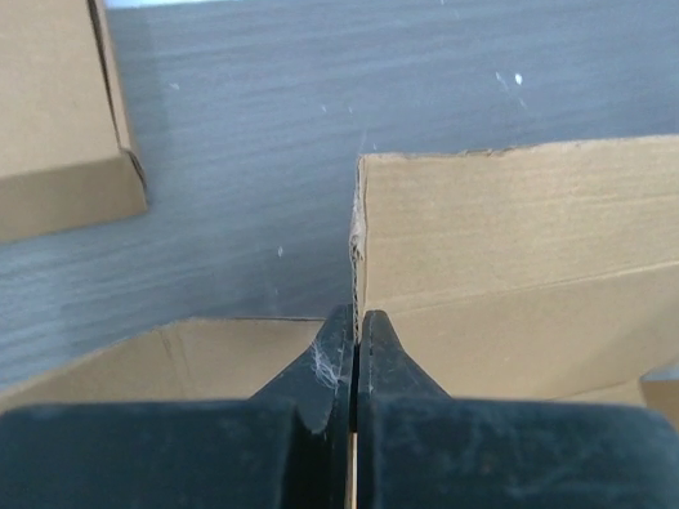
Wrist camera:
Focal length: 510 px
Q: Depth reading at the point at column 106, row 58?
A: 30.2 cm
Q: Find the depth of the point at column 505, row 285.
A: 18.7 cm
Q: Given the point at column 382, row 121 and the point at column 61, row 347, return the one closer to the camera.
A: The point at column 61, row 347
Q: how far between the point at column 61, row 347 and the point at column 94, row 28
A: 19.4 cm
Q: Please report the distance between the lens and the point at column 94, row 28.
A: 30.8 cm
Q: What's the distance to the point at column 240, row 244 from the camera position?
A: 35.0 cm
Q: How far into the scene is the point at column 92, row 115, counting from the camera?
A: 29.2 cm
